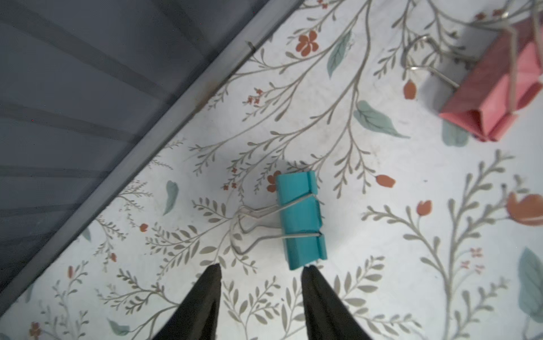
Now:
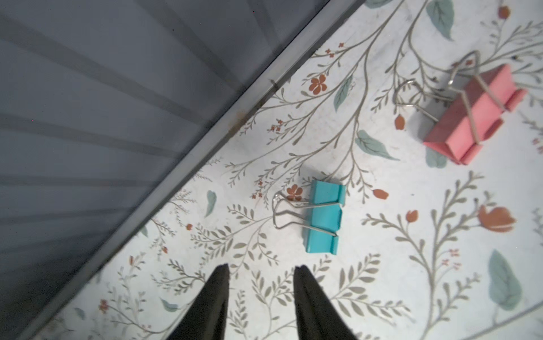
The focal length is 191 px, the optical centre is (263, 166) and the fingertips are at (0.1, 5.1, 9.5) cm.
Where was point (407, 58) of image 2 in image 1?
[420, 8]
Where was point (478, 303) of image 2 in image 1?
[505, 315]
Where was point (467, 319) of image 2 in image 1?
[492, 335]
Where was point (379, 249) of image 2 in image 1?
[383, 250]
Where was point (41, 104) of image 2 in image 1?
out of view
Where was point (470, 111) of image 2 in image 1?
[515, 65]
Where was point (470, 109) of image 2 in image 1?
[515, 62]
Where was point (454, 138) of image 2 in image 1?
[487, 104]
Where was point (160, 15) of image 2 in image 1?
out of view
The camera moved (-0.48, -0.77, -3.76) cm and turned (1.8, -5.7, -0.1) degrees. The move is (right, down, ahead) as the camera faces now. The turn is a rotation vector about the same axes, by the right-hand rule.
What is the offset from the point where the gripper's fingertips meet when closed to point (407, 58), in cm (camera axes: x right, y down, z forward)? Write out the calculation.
In image 1: (420, 8)
Lens distortion: small
Corrected for the turn = (420, 8) rotated by (-1.8, 5.7, 0.1) degrees = (450, 4)
Parallax in y = 4 - 58 = -54 px
Pixels from centre = 4 - 166 = -162 px
Depth = (focal length × move down - pixels from centre × move ahead) / parallax = (191 × (-0.77) - (-162) × (-3.76)) / (-54) = (-147.07 - 609.12) / (-54) = -756.19 / (-54) = 14.0 cm
Right of the camera ≈ 10.6 cm
Down from the camera ≈ -7.4 cm
Offset = (right, down, depth) - fingertips = (10.6, -7.4, 14.0) - (0.1, 5.1, 9.5) = (10.5, -12.5, 4.5) cm
Would the fingertips close on that exact spot? no
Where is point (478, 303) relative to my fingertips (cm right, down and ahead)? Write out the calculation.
In image 1: (505, 315)
Lens distortion: small
Corrected for the turn = (505, 315) rotated by (-1.8, 5.7, 0.1) degrees = (570, 350)
Parallax in x = 570 - 478 = 92 px
Pixels from centre = 570 - 263 = 307 px
Depth = (focal length × move right - pixels from centre × move ahead) / parallax = (191 × (-0.48) - 307 × (-3.76)) / 92 = (-91.68 - (-1154.32)) / 92 = 1062.64 / 92 = 11.6 cm
Right of the camera ≈ 13.1 cm
Down from the camera ≈ 7.8 cm
Offset = (right, down, depth) - fingertips = (13.1, 7.8, 11.6) - (0.1, 5.1, 9.5) = (13.0, 2.7, 2.1) cm
Would the fingertips close on that exact spot? no
